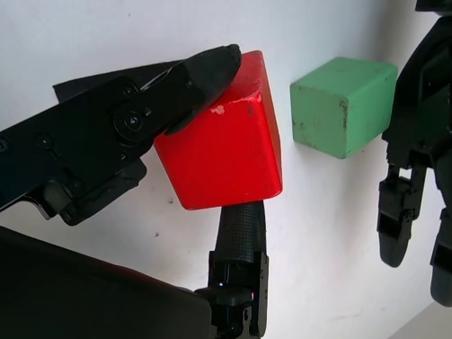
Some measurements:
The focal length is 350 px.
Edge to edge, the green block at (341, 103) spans 6.6 centimetres.
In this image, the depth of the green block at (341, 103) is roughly 21.6 centimetres.
